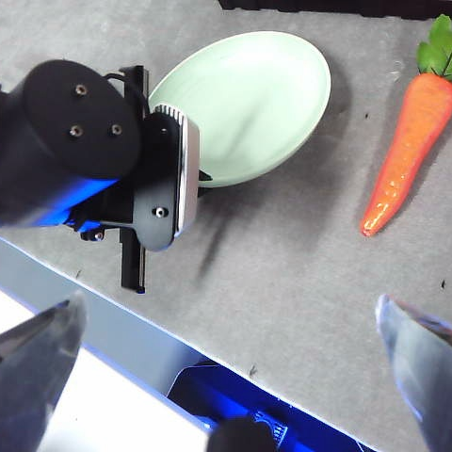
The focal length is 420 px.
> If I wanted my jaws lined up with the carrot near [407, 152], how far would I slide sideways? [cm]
Maybe 13.5 centimetres to the right.
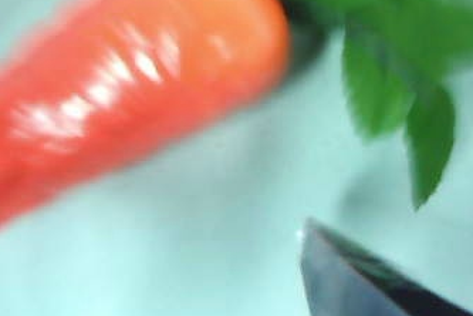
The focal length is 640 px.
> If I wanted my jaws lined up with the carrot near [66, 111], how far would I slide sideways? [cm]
Maybe 1.8 centimetres to the left.
